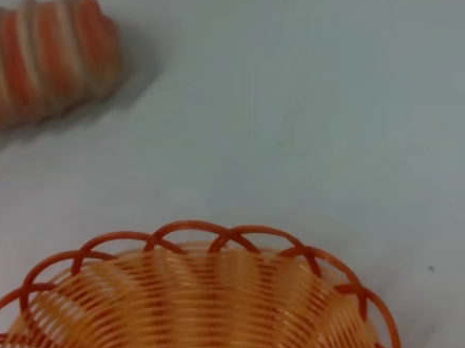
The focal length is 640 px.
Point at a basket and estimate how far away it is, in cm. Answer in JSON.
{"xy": [190, 306], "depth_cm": 26.0}
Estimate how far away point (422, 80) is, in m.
0.326
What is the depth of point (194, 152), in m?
0.325
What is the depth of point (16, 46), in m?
0.319
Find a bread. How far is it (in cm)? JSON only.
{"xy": [17, 70], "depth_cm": 31.8}
